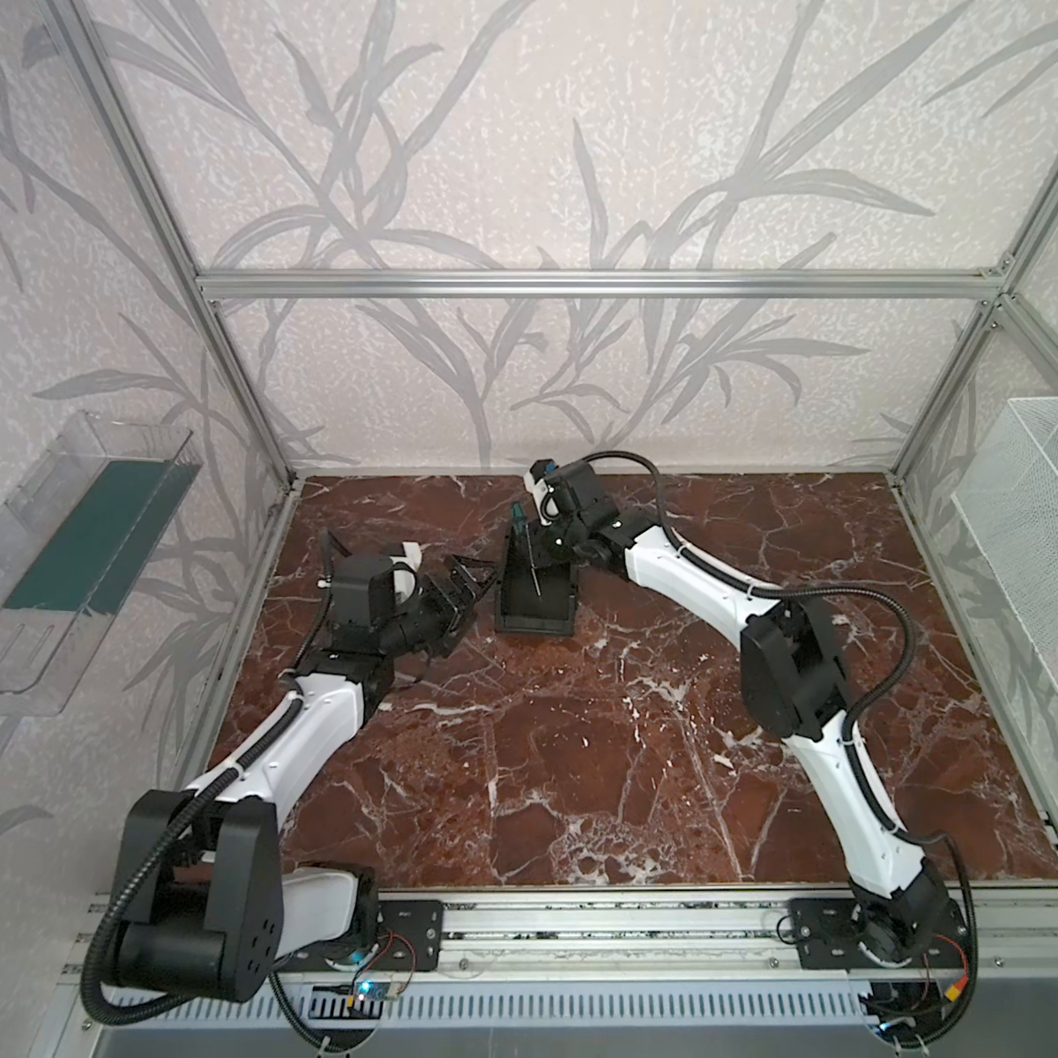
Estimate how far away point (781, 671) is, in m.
0.598
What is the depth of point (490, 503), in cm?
119.4
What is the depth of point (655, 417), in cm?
119.1
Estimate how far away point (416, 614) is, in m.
0.748
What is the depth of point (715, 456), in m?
1.265
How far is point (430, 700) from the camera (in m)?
0.949
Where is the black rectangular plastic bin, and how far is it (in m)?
(556, 622), 0.980 m
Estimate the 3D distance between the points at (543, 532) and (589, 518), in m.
0.120
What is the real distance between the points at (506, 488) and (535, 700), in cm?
42.7
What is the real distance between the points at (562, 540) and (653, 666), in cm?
26.3
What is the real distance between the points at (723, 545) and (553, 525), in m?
0.376
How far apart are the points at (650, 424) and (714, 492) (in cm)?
17.5
